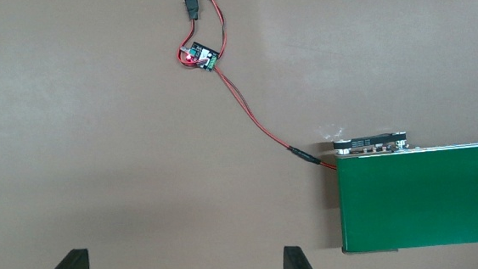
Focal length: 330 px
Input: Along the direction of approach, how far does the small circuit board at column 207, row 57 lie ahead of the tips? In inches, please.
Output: 16.2 in
